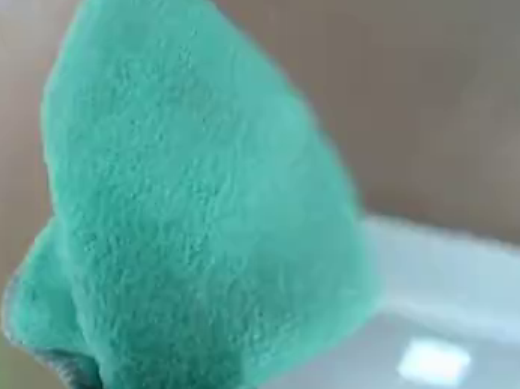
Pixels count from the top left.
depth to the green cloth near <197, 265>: 13 cm
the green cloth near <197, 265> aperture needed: 9 cm
